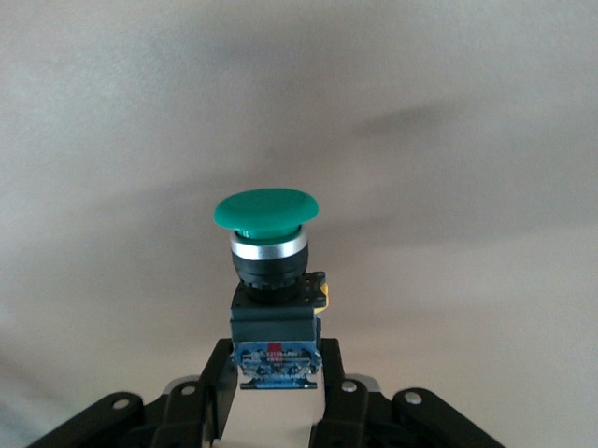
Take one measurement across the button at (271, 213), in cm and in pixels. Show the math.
True span ~ 3.9 cm
Endpoints: (214, 213), (318, 213)
Span in the image = 318 - 214 = 104 px
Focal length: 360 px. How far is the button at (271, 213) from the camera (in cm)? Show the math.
Depth = focal length * true span / span in the image = 360 * 3.9 / 104 = 13.5 cm
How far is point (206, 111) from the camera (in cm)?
20.1
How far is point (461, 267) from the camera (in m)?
0.227
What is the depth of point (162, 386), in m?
0.374
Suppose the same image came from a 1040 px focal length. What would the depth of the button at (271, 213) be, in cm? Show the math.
Depth = focal length * true span / span in the image = 1040 * 3.9 / 104 = 39.0 cm
